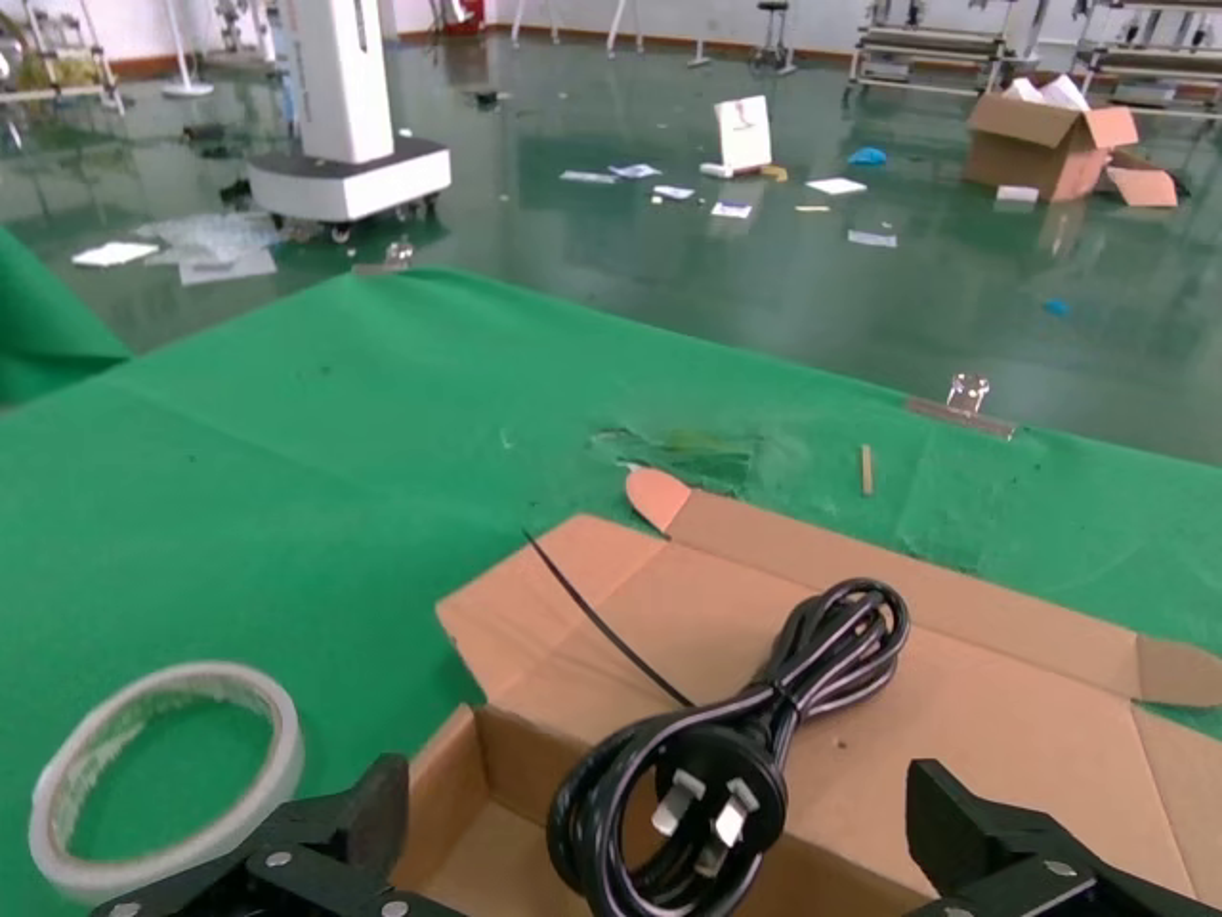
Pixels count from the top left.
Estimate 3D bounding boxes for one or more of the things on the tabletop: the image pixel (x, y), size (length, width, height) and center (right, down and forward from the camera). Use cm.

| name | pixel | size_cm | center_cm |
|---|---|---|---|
| white tape roll | [60, 791] | [9.1, 8.8, 1.5] | [-16.5, 11.9, 28.5] |

